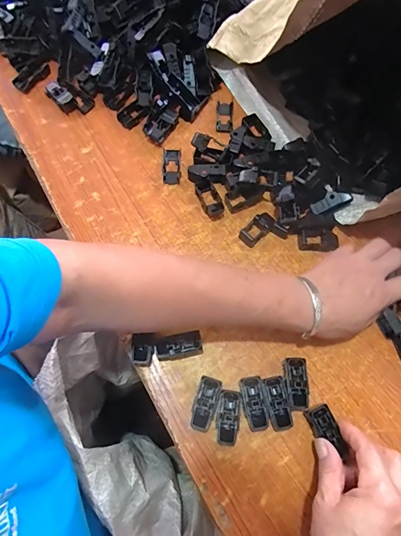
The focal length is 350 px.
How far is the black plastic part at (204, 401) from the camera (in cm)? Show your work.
Endpoints: (213, 378), (197, 430)
Actual size ≈ 5.6 cm
Size in the image = √((213 - 197)² + (430 - 378)²) = 54 px
Distance = focal length · actual size / size in the image = 350 · 5.6 / 54 = 36.3 cm
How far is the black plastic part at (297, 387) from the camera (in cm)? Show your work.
Endpoints: (293, 357), (299, 411)
Actual size ≈ 5.6 cm
Size in the image = √((299 - 293)² + (411 - 357)²) = 54 px
Distance = focal length · actual size / size in the image = 350 · 5.6 / 54 = 36.3 cm
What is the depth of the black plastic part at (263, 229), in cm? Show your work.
Endpoints: (242, 242), (271, 215)
Actual size ≈ 4.8 cm
Size in the image = √((271 - 242)² + (242 - 215)²) = 40 px
Distance = focal length · actual size / size in the image = 350 · 4.8 / 40 = 42.0 cm
